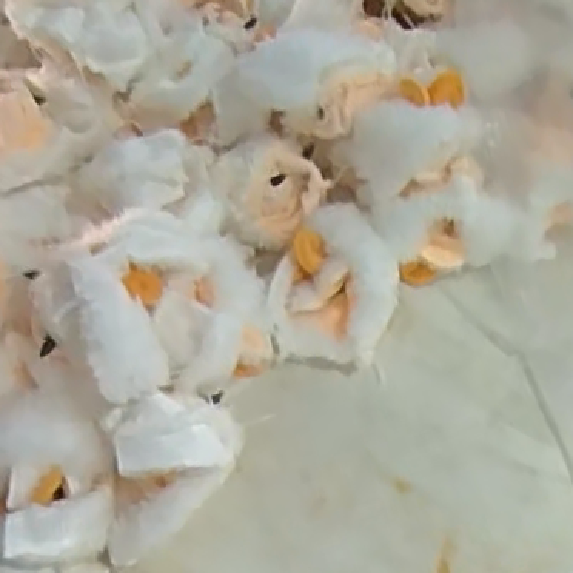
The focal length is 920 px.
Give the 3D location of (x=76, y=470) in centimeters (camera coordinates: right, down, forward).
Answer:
(-6.6, 5.8, 29.5)

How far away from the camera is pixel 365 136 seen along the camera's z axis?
357 mm

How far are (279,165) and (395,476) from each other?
0.129 m

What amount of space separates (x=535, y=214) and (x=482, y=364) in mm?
64

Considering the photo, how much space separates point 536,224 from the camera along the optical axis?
36.4 cm

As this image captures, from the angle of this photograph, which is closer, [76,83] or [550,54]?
[76,83]

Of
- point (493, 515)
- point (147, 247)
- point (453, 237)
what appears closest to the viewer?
point (147, 247)

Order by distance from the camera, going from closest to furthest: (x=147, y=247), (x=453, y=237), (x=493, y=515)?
(x=147, y=247) < (x=493, y=515) < (x=453, y=237)

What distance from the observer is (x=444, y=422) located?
1.156 ft

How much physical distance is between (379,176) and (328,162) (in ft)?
0.118

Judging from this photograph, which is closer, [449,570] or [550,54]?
[449,570]

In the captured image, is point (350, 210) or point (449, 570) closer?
point (449, 570)

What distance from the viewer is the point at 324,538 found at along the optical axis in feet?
1.073

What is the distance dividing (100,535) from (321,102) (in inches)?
6.83

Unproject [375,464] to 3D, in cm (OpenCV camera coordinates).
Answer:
(3.3, 6.7, 34.2)

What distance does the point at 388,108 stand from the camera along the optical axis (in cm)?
35.3

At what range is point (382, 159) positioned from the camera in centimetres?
35.5

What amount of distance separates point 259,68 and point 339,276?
84mm

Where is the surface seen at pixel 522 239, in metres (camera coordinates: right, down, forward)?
(0.097, -0.019, 0.372)

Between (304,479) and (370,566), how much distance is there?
39mm

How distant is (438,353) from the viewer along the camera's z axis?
0.368 metres

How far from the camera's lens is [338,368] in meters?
0.361

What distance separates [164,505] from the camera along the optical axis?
29.7 cm
